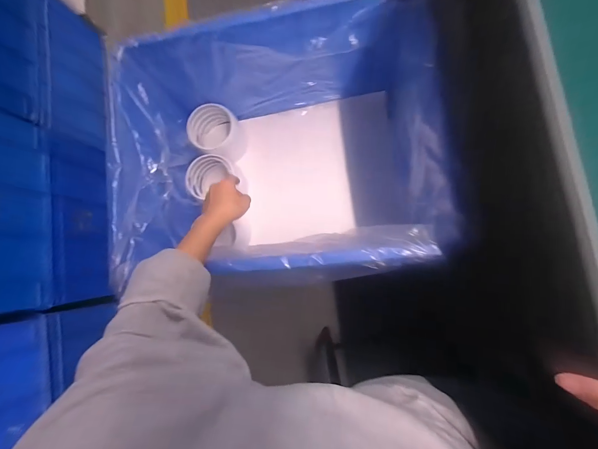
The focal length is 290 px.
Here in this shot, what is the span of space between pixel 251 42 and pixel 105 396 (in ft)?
1.722

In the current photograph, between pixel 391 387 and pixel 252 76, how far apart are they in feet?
1.953

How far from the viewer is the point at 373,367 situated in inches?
28.27

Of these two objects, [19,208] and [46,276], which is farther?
[19,208]

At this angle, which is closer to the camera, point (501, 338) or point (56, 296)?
point (501, 338)

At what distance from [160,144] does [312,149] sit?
381mm

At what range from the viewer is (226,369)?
27.6cm

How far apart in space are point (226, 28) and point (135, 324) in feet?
1.511

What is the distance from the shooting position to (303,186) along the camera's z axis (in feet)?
2.549

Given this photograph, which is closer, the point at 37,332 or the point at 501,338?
the point at 501,338

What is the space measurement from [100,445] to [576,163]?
34.4 centimetres

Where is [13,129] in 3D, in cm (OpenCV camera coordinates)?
(-86.4, -28.9, 87.4)

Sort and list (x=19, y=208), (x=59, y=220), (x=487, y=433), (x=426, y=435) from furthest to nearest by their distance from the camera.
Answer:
1. (x=19, y=208)
2. (x=59, y=220)
3. (x=487, y=433)
4. (x=426, y=435)

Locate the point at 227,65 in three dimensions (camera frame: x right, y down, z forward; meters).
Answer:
(-0.136, -0.302, 0.549)

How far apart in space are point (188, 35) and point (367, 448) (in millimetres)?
624

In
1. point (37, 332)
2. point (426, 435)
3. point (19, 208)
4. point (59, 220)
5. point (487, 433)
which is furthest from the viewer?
point (19, 208)

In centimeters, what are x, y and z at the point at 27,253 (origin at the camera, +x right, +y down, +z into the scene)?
(-92.0, 9.8, 97.7)

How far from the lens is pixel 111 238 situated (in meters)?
0.459

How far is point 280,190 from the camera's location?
76.1 centimetres

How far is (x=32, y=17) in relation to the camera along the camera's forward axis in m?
0.872

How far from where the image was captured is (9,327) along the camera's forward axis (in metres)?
0.692

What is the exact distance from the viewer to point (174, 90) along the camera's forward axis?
0.583 m

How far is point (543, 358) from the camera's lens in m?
0.522
